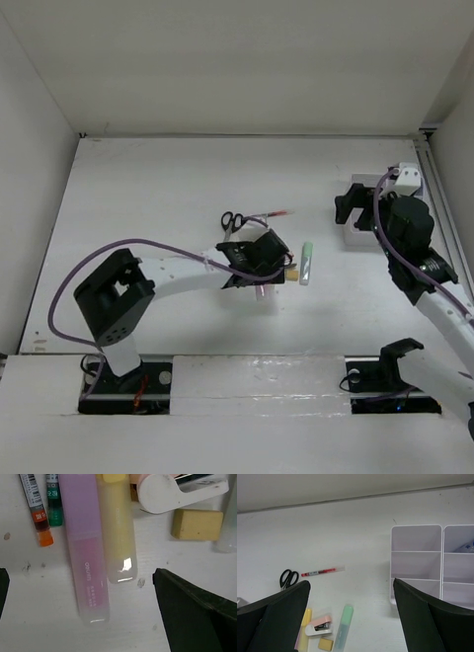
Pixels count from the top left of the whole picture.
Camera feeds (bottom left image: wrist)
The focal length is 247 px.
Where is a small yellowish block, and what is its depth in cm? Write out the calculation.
Location: (197, 524)
Edges: (172, 524), (221, 526)
Span in pixels = √((221 - 172)² + (526 - 524)²) = 49 px
Actual span ≈ 3.6 cm
Distance from the camera = focal length × actual span / span in pixels = 247 × 3.6 / 49 = 18.1 cm
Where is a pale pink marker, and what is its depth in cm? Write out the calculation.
Location: (86, 543)
Edges: (68, 546), (101, 542)
Span in pixels = √((101 - 68)² + (546 - 542)²) = 33 px
Actual span ≈ 2.3 cm
Distance from the camera = focal length × actual span / span in pixels = 247 × 2.3 / 33 = 17.2 cm
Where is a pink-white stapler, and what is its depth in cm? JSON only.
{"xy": [176, 477], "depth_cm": 15.7}
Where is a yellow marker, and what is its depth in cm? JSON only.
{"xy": [110, 493], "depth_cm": 15.9}
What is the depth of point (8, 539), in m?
0.171
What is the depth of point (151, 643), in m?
0.216
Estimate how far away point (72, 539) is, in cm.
16.6
